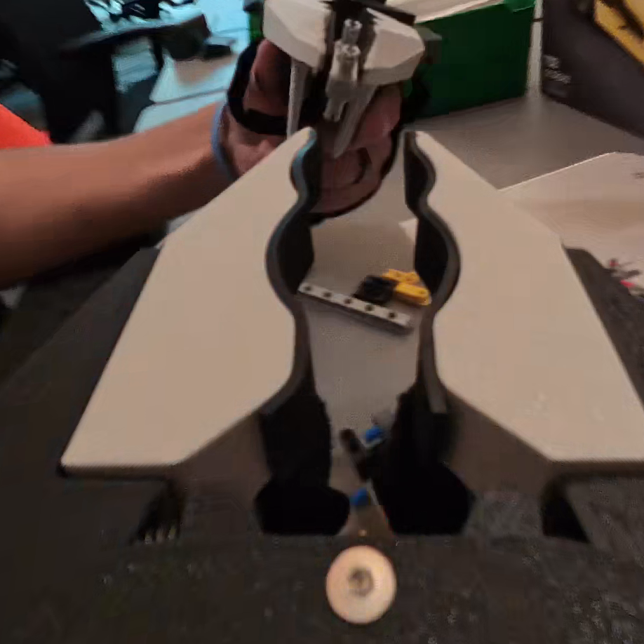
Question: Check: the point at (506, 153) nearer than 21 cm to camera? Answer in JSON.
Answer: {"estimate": false}

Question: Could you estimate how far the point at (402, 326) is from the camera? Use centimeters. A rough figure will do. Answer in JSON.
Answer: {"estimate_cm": 33}

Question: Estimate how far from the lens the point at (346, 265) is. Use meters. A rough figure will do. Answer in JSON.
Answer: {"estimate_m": 0.40}

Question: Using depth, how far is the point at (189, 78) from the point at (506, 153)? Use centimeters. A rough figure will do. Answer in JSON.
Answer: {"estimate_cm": 54}

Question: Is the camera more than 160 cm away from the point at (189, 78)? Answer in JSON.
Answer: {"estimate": false}

